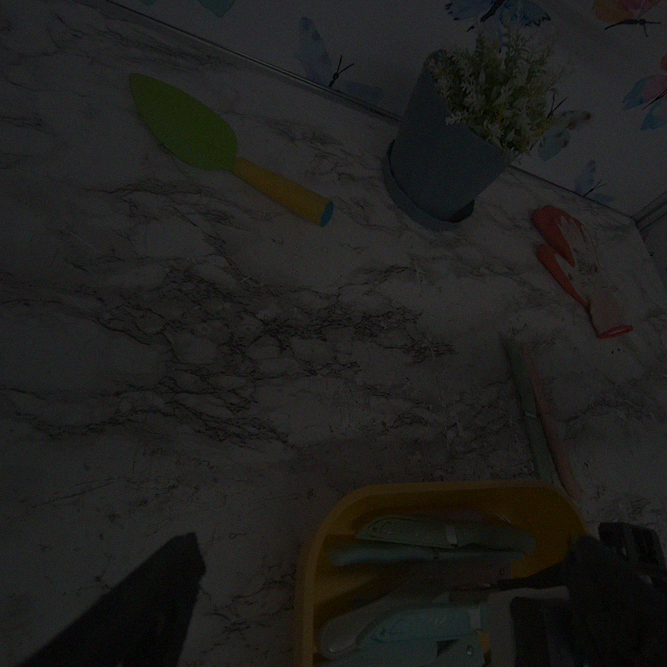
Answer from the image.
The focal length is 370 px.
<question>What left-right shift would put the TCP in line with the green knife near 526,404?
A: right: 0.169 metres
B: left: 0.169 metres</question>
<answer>A</answer>
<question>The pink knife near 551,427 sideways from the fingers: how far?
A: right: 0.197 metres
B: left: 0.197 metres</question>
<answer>A</answer>
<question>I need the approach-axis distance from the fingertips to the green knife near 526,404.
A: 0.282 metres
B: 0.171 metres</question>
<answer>A</answer>
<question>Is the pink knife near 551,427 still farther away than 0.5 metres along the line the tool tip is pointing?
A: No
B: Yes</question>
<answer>A</answer>
